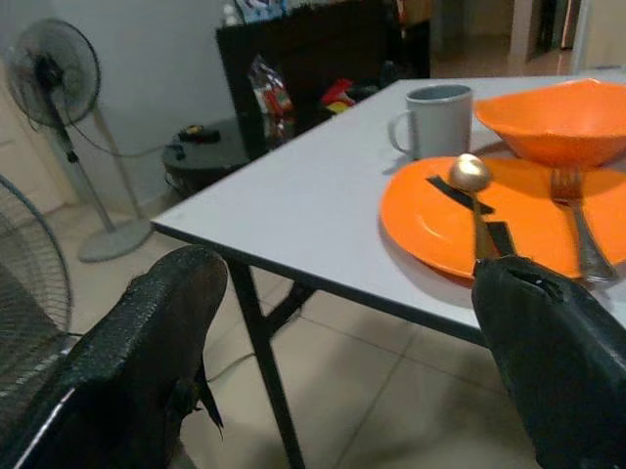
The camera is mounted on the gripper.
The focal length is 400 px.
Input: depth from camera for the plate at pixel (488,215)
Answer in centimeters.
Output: Around 38.1 cm.
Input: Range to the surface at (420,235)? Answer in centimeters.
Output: Around 36.7 cm.
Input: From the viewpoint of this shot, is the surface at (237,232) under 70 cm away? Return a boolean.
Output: True
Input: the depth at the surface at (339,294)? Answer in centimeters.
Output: Around 35.2 cm.
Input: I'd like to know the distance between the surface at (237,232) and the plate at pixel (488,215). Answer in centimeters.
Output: Around 26.7 cm.
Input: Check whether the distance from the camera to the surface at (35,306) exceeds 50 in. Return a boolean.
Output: False
